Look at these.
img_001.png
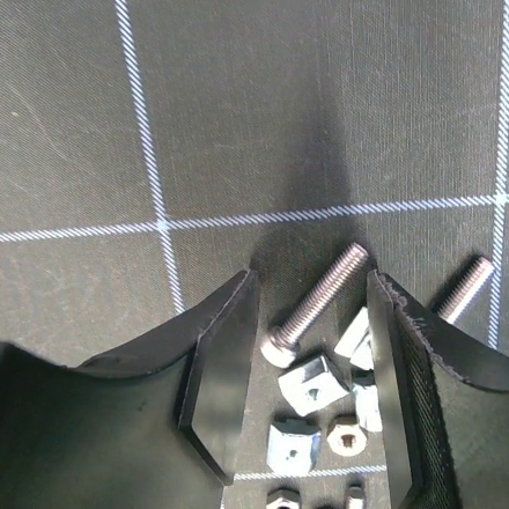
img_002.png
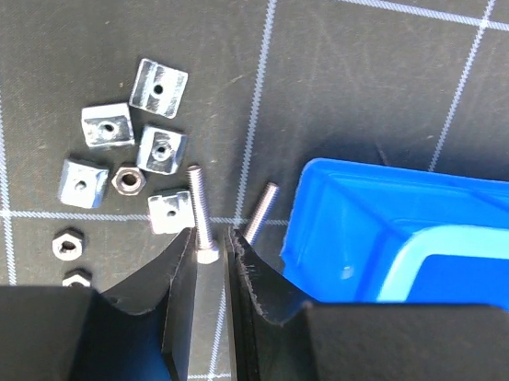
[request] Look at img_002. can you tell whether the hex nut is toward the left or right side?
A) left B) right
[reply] A
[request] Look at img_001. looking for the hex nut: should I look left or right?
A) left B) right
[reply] B
